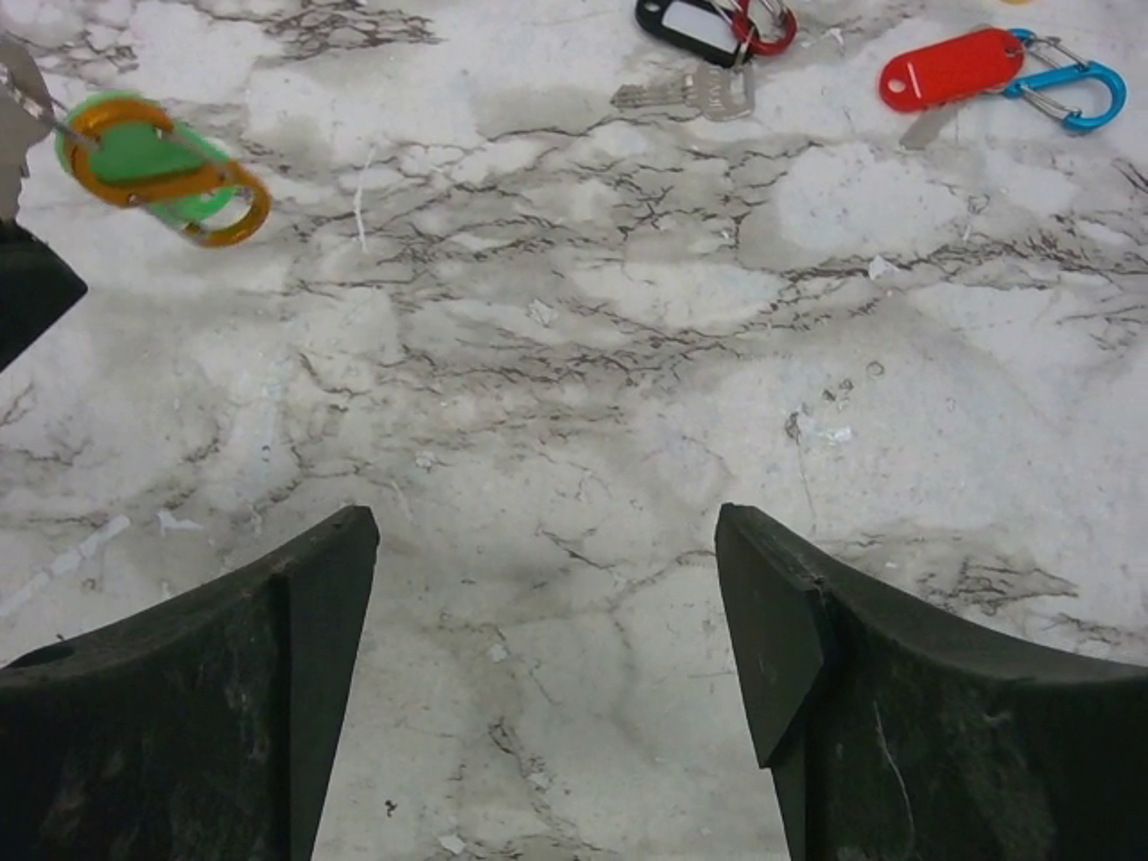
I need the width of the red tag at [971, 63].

0.8 inches

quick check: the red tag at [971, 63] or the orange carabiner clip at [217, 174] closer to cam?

the orange carabiner clip

